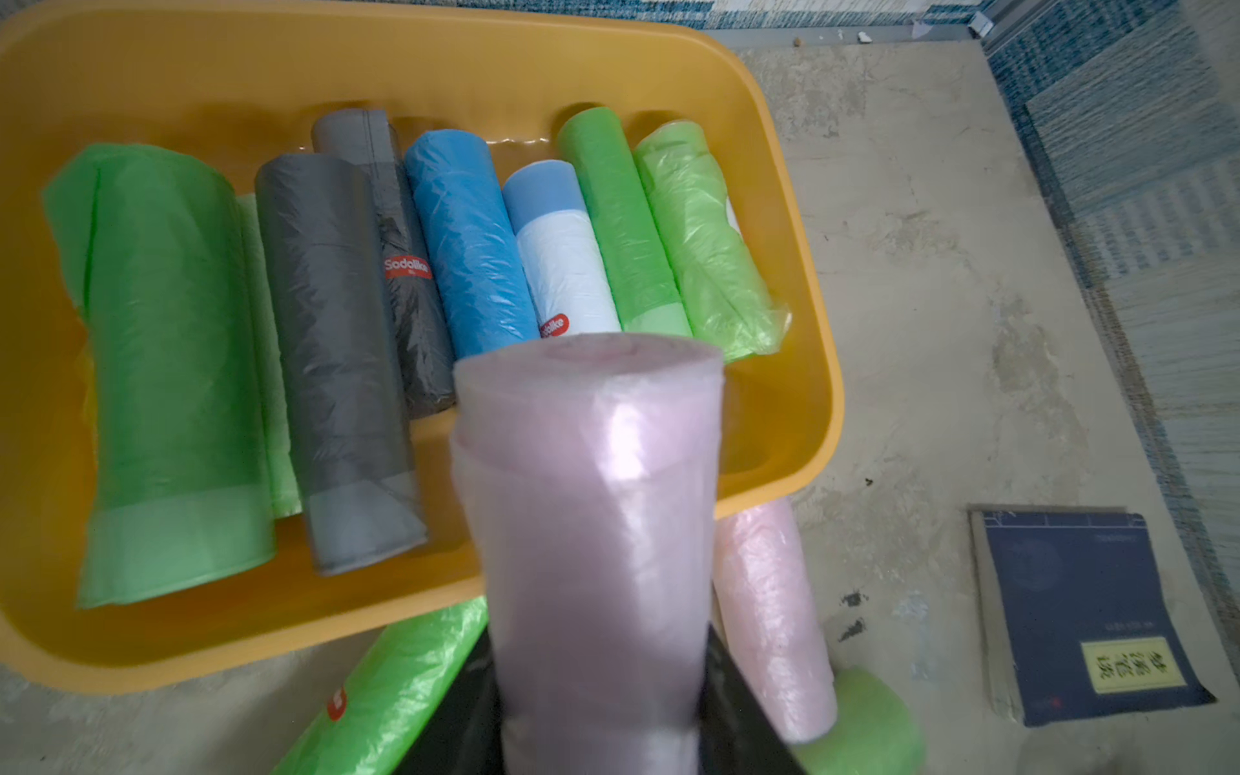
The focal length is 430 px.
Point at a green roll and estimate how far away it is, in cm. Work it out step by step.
Location: (591, 141)
Edges: (596, 237), (652, 217)
Span in the image = √((652 − 596)² + (237 − 217)²) = 59 px
True span ≈ 3.4 cm
Distance = focal length × true span / span in the image = 430 × 3.4 / 59 = 24.8 cm
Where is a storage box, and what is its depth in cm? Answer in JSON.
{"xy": [217, 79], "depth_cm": 19.9}
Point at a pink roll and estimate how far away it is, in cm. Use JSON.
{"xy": [777, 644], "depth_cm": 22.9}
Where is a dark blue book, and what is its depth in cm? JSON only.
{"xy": [1082, 644], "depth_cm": 31.7}
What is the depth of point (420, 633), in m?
0.187
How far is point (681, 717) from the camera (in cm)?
7.0
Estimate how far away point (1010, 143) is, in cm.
42.2
